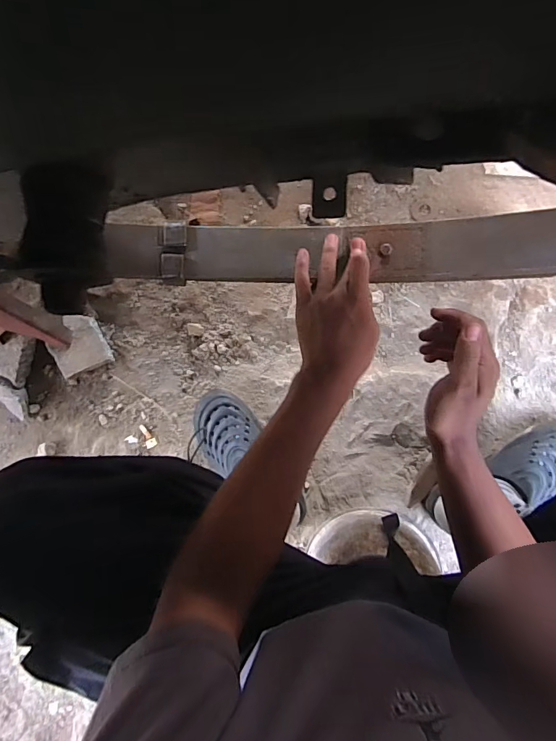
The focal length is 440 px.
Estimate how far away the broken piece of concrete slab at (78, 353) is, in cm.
84.3
